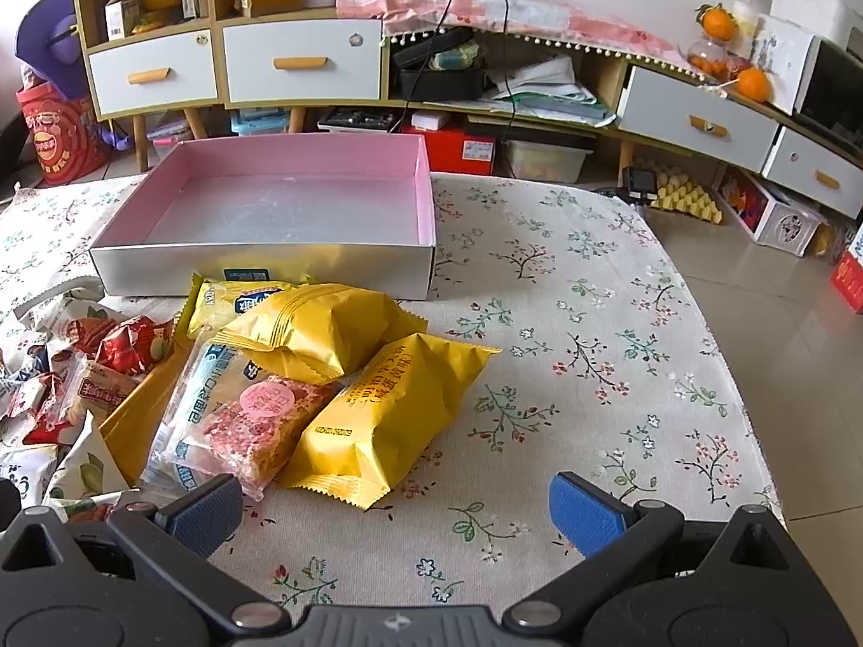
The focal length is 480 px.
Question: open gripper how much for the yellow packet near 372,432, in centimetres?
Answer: 4.5 cm

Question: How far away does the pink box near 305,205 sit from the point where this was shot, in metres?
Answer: 0.393 m

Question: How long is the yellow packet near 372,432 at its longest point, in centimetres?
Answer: 9.4 cm

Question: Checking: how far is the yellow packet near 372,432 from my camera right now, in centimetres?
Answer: 18.8 cm

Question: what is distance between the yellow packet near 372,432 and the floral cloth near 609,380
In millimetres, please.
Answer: 174 mm

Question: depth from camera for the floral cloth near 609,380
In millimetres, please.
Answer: 281 mm

